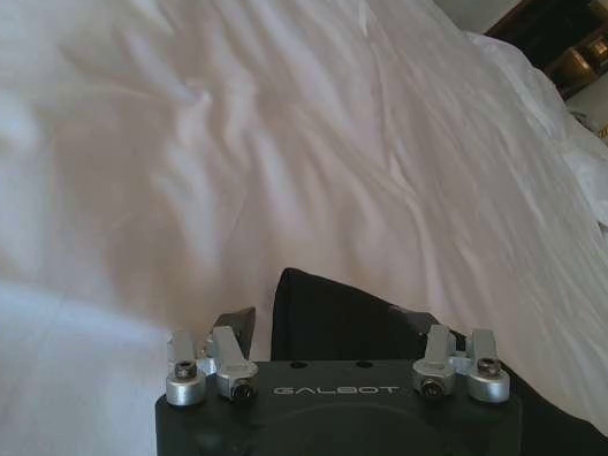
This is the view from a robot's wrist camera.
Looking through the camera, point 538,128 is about 122.3 cm away.
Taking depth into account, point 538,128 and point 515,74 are 39.1 cm apart.
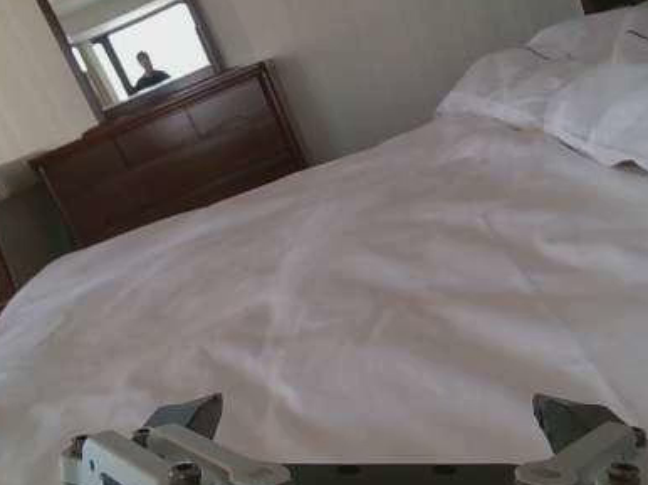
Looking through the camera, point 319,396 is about 54.4 cm away.
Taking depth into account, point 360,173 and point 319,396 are 73.4 cm apart.
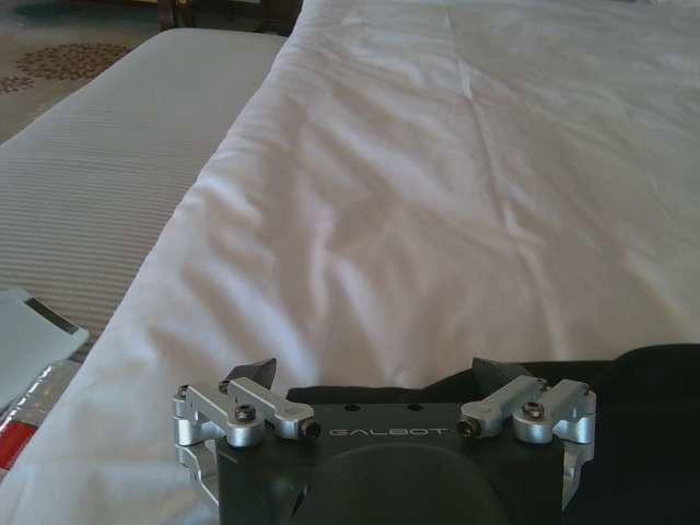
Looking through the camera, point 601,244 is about 37.1 cm away.
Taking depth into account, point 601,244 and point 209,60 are 108.6 cm apart.
